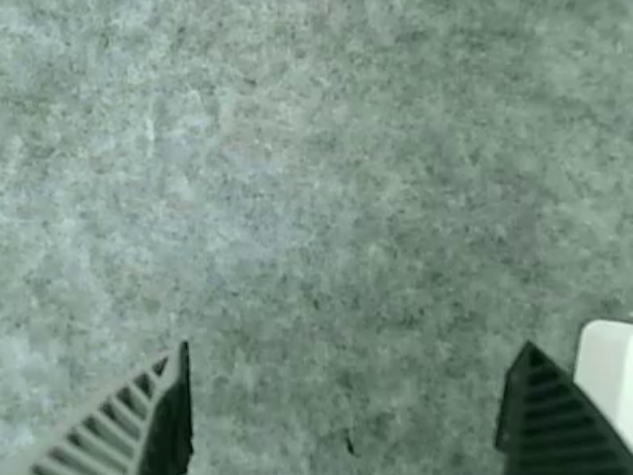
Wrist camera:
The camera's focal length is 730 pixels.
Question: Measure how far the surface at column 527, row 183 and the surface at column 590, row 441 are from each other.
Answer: 2.4 inches

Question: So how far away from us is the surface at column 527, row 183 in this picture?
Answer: 5.7 inches

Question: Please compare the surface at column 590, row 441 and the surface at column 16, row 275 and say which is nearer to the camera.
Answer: the surface at column 590, row 441

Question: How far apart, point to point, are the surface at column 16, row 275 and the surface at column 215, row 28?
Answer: 2.3 inches

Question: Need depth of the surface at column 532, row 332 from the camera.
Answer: 5.7 inches

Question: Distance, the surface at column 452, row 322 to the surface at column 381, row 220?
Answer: 0.9 inches

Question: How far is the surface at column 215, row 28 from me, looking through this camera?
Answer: 5.3 inches

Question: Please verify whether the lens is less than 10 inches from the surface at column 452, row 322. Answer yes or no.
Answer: yes

